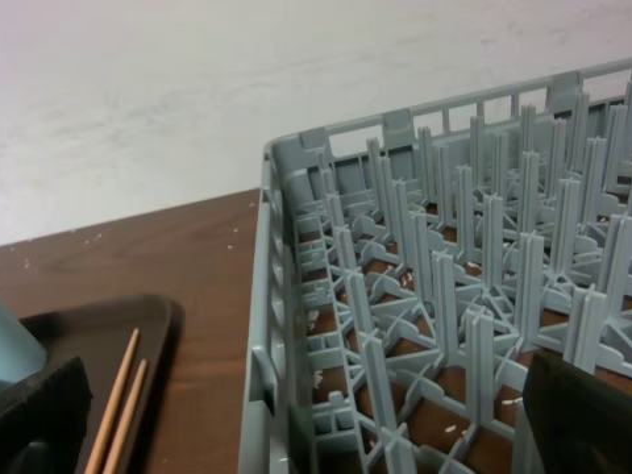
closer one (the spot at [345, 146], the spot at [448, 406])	the spot at [448, 406]
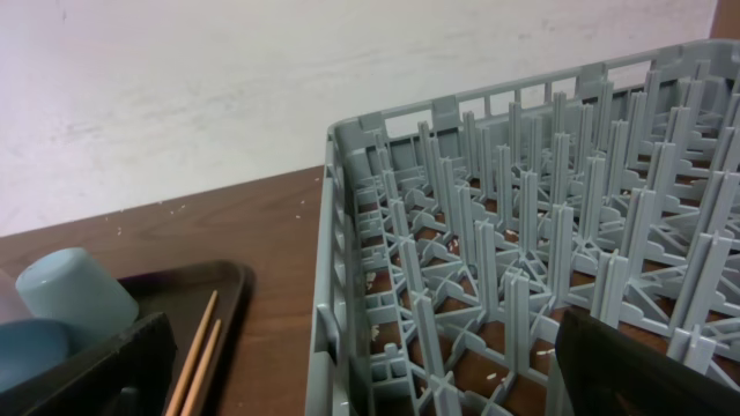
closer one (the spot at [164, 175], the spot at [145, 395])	the spot at [145, 395]
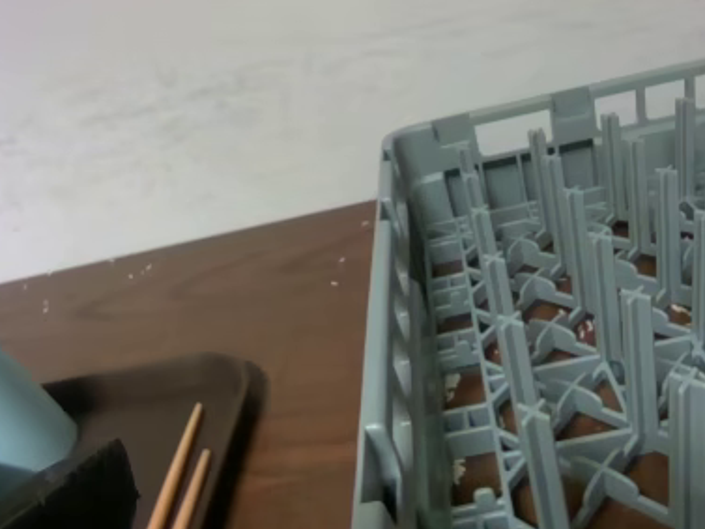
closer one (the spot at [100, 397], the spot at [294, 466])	the spot at [294, 466]
